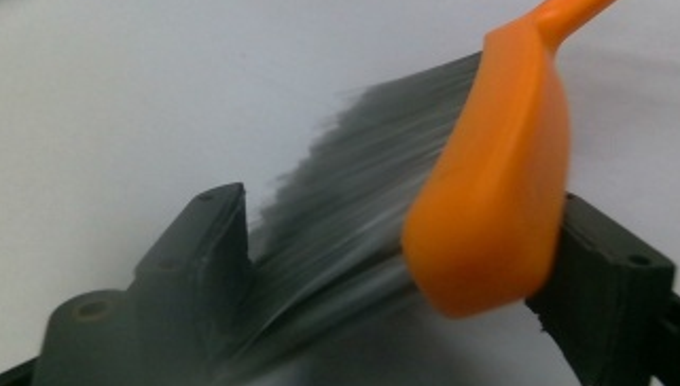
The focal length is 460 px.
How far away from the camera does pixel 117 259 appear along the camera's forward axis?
0.487 ft

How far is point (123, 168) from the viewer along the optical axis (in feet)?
0.569

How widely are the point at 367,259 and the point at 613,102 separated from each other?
13.5cm

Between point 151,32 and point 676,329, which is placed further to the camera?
point 151,32

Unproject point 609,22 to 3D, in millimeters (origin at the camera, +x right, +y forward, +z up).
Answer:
(135, 228, 86)

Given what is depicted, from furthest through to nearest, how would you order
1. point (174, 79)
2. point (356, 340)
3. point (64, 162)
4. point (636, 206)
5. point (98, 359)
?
1. point (174, 79)
2. point (64, 162)
3. point (636, 206)
4. point (356, 340)
5. point (98, 359)

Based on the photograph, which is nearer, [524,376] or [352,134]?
[524,376]

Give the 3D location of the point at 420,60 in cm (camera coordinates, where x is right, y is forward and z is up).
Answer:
(3.7, 21.2, 6.1)

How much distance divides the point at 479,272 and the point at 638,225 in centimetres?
11.1

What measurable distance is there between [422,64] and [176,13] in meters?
0.135

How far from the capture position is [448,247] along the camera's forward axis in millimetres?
70

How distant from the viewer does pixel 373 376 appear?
0.409 feet

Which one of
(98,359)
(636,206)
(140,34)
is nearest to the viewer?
(98,359)

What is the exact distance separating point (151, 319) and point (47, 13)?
0.253 meters

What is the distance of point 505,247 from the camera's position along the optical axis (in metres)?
0.070

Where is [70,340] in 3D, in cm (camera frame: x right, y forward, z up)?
(-3.4, 5.8, -1.9)

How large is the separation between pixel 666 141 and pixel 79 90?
245mm

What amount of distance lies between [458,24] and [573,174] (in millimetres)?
105

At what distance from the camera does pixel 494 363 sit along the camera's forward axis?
126mm

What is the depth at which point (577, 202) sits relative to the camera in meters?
0.088

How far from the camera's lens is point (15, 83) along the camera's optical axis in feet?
0.687

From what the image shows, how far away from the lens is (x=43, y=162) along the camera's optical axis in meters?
0.177
